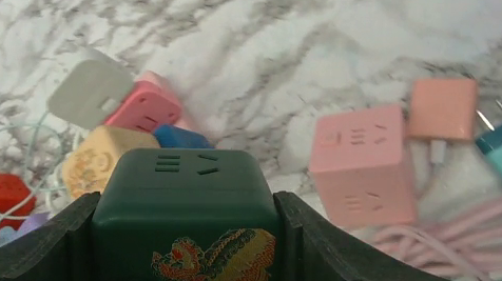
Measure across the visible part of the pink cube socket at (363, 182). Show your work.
Actual size ≈ 8.0 cm
Edge pixels: (351, 111), (371, 224)
Apparent size = √((371 − 351)² + (224 − 111)²) = 115 px
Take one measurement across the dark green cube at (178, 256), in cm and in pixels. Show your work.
Actual size ≈ 5.2 cm
Edge pixels: (95, 256), (280, 256)
Apparent size = 280 − 95 = 185 px
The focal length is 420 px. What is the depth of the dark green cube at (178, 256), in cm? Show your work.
Depth = focal length × actual size ÷ apparent size = 420 × 5.2 ÷ 185 = 11.8 cm
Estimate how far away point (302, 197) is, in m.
0.356
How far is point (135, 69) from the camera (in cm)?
47.5
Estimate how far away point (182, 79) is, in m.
0.438
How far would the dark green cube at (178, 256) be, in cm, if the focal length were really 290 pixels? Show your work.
Depth = focal length × actual size ÷ apparent size = 290 × 5.2 ÷ 185 = 8.2 cm
